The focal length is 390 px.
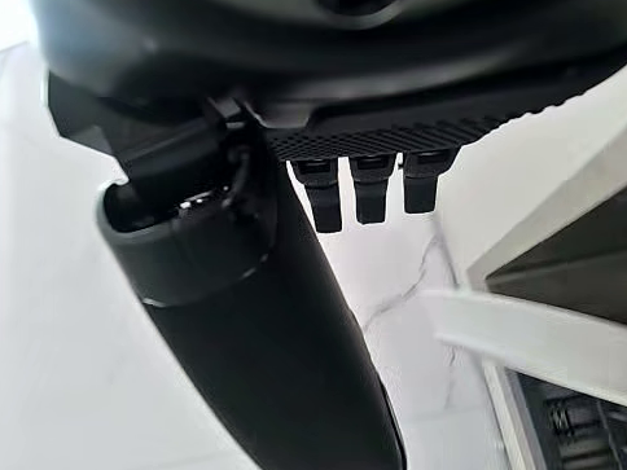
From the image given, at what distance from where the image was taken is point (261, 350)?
0.07 meters

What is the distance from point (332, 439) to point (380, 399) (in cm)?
1.3

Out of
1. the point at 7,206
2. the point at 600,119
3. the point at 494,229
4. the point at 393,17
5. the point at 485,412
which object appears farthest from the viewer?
the point at 7,206

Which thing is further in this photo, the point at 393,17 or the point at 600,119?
the point at 600,119

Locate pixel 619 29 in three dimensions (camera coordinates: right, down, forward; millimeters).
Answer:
(37, -25, 47)

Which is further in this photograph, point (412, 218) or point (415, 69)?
point (412, 218)

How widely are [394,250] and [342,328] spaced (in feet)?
1.75

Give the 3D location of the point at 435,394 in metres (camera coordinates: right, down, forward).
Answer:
(0.173, 0.226, 0.534)

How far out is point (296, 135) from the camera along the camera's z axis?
6.5cm

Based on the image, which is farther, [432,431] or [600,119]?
[432,431]

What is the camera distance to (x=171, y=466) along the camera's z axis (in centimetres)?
55.7

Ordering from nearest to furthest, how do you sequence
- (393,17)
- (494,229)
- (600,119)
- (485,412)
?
1. (393,17)
2. (600,119)
3. (494,229)
4. (485,412)

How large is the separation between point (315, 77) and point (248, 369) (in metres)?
0.05

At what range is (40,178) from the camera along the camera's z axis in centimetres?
70.8

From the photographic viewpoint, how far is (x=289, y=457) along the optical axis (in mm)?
78

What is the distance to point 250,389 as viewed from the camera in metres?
0.07

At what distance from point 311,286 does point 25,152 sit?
86.7 cm

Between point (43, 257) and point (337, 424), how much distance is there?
753 millimetres

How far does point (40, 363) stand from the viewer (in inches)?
24.65

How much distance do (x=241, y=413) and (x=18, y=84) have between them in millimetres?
961

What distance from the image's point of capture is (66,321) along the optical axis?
63.3cm

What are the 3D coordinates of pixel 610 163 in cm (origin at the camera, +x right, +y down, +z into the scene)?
(13.1, -3.1, 17.2)

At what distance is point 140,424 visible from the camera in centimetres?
57.7
